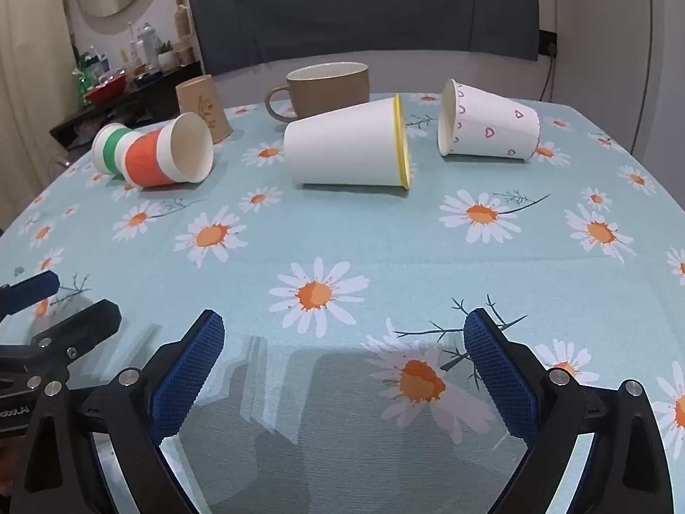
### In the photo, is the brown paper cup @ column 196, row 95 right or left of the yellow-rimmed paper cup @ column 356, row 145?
left

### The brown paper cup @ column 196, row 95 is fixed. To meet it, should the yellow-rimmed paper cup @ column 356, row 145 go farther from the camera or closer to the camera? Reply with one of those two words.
farther

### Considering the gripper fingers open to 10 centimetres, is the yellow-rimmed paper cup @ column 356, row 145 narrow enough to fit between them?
yes

